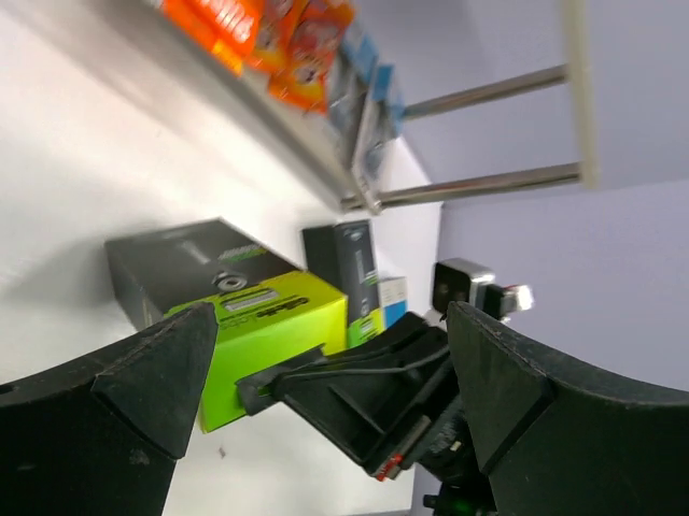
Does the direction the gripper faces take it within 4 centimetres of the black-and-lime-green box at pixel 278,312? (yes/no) No
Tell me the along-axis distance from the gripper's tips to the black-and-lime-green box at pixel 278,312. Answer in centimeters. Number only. 4.8
